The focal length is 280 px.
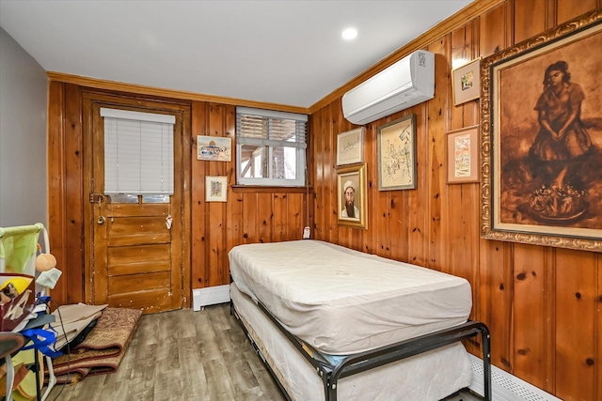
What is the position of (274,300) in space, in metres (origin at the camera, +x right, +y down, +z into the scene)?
(-0.16, 0.58, 1.66)

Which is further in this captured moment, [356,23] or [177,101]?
[177,101]

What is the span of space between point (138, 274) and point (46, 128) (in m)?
1.61

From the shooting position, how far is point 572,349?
1317 mm

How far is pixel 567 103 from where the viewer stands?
1.29 meters

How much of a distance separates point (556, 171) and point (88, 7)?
2.68 m

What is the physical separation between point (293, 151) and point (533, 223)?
8.92ft

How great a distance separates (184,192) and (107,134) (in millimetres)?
917

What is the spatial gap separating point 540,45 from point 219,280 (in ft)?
10.8

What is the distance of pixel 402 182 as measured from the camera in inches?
88.1

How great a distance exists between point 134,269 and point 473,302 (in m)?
3.03

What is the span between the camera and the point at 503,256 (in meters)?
1.58

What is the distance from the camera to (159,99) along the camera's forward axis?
3.01 m

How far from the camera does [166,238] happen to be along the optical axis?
305cm

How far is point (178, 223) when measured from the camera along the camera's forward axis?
3.10 meters

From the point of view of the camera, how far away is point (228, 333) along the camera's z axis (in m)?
2.55

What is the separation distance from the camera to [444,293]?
59.9 inches

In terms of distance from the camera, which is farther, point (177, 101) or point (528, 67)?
point (177, 101)

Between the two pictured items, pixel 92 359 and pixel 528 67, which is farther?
pixel 92 359

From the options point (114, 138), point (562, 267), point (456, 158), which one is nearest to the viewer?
point (562, 267)

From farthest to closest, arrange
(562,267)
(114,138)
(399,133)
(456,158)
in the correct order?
(114,138), (399,133), (456,158), (562,267)

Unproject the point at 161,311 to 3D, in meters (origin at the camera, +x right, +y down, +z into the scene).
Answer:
(-1.49, 1.19, 3.04)

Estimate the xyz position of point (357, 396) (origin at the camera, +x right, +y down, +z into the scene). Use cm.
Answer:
(27, 93, 134)
